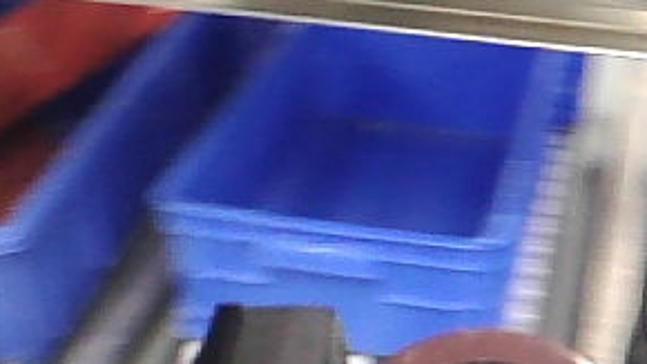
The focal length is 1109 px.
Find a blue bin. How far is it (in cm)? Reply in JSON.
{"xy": [360, 175], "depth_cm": 135.4}
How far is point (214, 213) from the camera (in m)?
1.035
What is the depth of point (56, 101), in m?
1.402
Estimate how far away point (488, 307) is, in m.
1.048
